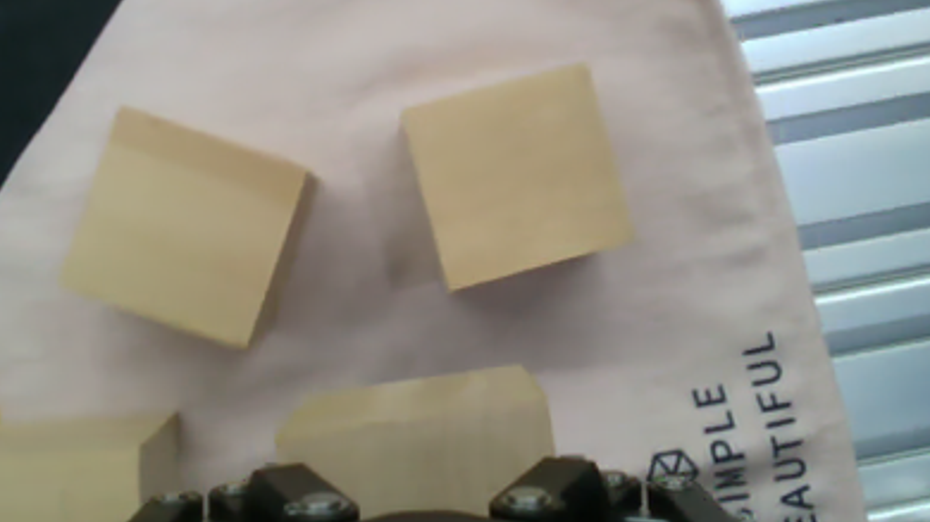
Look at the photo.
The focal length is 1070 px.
4 cm wide hole, the block at 518,182 pass or not
A: Yes
B: No
B: No
please estimate depth for the block at 518,182
A: 33.0 cm
B: 16.4 cm
A: 33.0 cm
